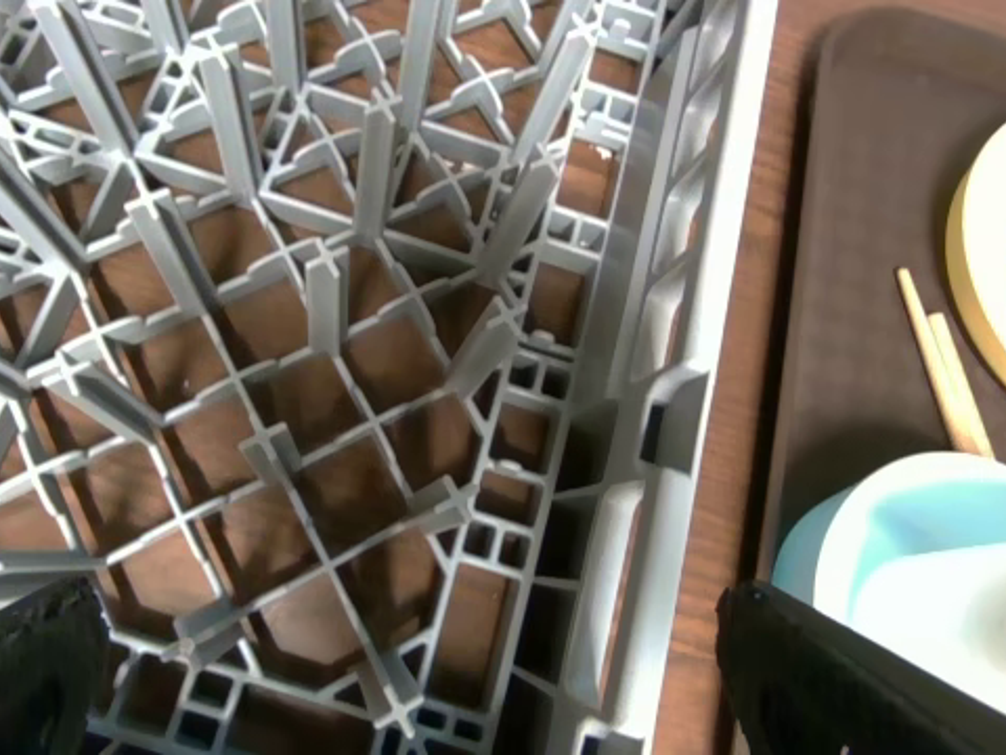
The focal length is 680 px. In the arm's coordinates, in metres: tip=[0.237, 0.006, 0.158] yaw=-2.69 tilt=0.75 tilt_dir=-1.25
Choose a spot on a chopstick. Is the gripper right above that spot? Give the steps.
Chopstick: pixel (956, 405)
Spot straight below the gripper: (348, 592)
Gap right in the image ~ 0.262 m
Gap up in the image ~ 0.079 m
Image right, in the arm's axes = (cos(yaw), sin(yaw)) = (cos(-2.69), sin(-2.69)) = (-0.900, -0.436)
Image up, in the arm's axes = (-sin(yaw), cos(yaw)) = (0.436, -0.900)
Move = gap right * image right + gap up * image up = 0.262 * (-0.900, -0.436) + 0.079 * (0.436, -0.900) = (-0.201, -0.185) m
Target = tip + move = (0.237, 0.006) + (-0.201, -0.185) = (0.036, -0.179) m
Length of the move = sqrt((-0.201)**2 + (-0.185)**2) = 0.273 m
Lined up (within 0.02 m)? 0.273 >= 0.02, so no
